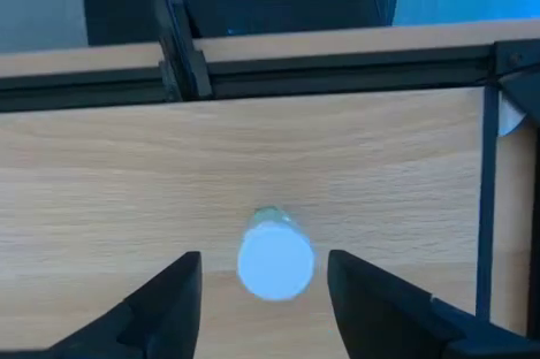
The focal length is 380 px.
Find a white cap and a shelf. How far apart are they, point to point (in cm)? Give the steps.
White cap: pixel (275, 262), depth: about 12.7 cm
Shelf: pixel (40, 196), depth: about 19.1 cm
Gap across the image: about 11.6 cm
Depth gap = 19.1 - 12.7 = 6.4 cm
Total distance = sqrt(gap across the image^2 + depth gap^2) = sqrt(11.6^2 + 6.4^2) = 13.2 cm
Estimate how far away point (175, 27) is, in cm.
18.5
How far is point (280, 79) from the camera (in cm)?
20.1
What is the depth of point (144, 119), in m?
0.182
